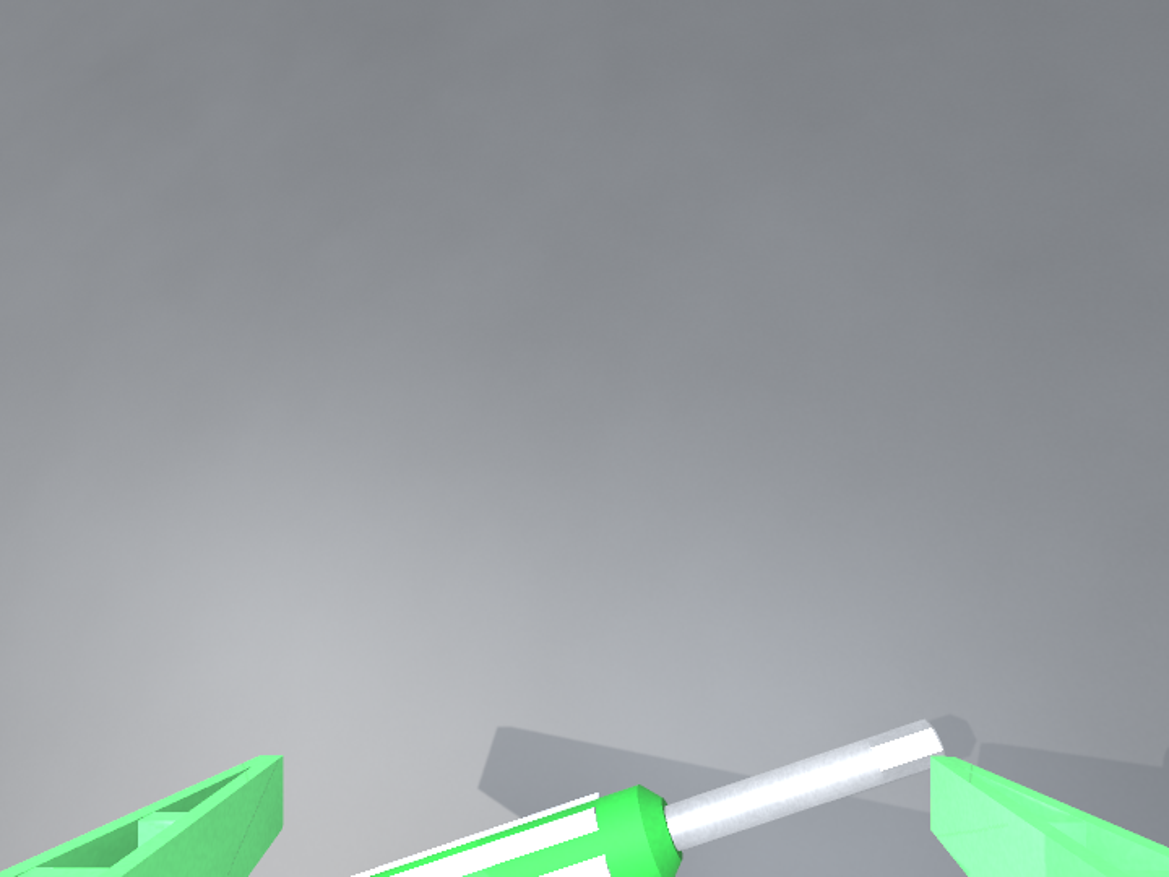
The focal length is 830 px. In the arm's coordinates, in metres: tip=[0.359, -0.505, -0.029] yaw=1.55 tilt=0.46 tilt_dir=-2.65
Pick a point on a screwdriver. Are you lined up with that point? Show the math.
Screwdriver: pixel (661, 830)
Spot straight below the gripper: (624, 794)
Gap right in the picture ≈ 0.006 m
Gap up in the picture ≈ -0.006 m
Picture right, in the arm's axes = (cos(yaw), sin(yaw)) = (cos(1.55), sin(1.55)) = (0.021, 1.000)
Picture up, in the arm's axes = (-sin(yaw), cos(yaw)) = (-1.000, 0.021)
Move = gap right × picture right + gap up × picture up = 0.006 × (0.021, 1.000) + (-0.006) × (-1.000, 0.021) = (0.006, 0.006) m
Target = tip + move = (0.359, -0.505) + (0.006, 0.006) = (0.365, -0.499) m
Distance to move = √(0.006² + 0.006²) = 0.008 m
Lined up (within 0.02 m)? 0.008 < 0.02, so yes
